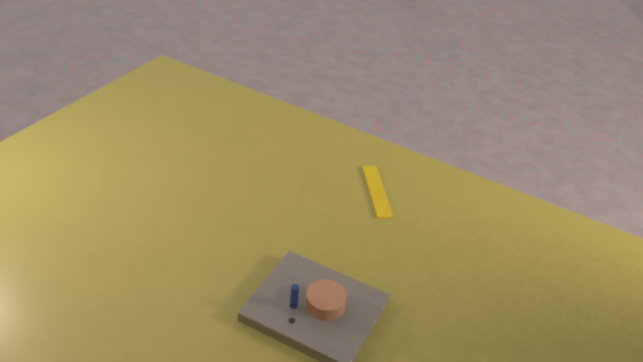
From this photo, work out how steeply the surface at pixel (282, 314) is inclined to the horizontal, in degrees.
1
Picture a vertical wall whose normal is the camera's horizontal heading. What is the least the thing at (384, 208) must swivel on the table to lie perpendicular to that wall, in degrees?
12
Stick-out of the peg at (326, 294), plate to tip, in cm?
1.9
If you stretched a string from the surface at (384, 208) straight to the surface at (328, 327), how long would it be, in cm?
25.1
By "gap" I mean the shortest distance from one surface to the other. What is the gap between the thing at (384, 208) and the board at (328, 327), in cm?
13.9
